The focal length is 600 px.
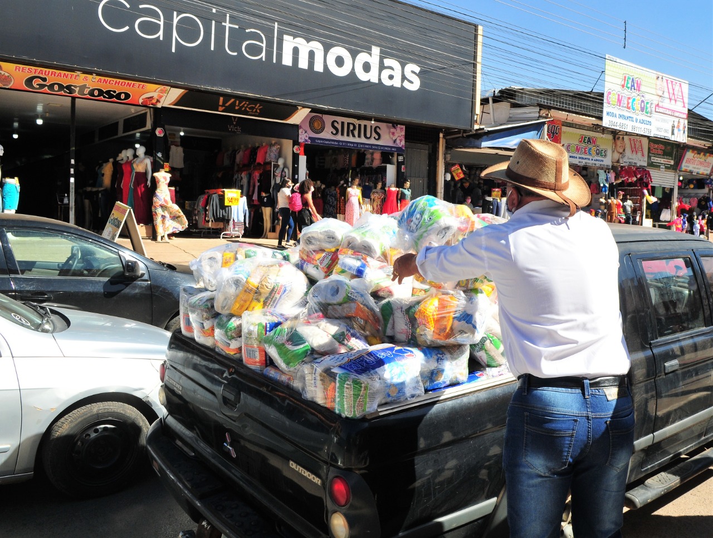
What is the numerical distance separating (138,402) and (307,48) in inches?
449

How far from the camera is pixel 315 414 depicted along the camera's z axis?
7.54ft

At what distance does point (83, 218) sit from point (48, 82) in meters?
5.85

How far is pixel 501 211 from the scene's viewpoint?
727 inches

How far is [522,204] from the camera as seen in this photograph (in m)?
2.24

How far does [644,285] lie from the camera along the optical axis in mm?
3166

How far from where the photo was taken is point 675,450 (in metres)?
3.42

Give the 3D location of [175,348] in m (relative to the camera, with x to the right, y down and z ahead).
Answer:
(-1.00, 0.44, 3.29)

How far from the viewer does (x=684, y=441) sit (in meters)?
3.49

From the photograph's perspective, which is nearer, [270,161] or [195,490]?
[195,490]

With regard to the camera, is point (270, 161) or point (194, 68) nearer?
point (194, 68)

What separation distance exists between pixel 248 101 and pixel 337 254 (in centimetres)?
1087

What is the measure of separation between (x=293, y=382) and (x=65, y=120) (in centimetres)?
1578

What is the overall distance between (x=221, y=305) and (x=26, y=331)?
152 centimetres

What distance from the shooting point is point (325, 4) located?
13.7 metres

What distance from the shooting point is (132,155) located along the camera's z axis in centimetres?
1404

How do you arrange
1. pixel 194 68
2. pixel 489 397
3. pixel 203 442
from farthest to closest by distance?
pixel 194 68 > pixel 203 442 > pixel 489 397

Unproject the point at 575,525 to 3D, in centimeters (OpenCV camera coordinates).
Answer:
(83, 97, 226)

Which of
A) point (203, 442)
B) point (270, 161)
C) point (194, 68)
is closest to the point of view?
point (203, 442)

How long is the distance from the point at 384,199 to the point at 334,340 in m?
14.2

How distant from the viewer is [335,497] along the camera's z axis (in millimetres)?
2150

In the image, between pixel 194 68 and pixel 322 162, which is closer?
pixel 194 68

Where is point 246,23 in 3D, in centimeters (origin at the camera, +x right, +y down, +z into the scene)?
(-234, -523, 1270)
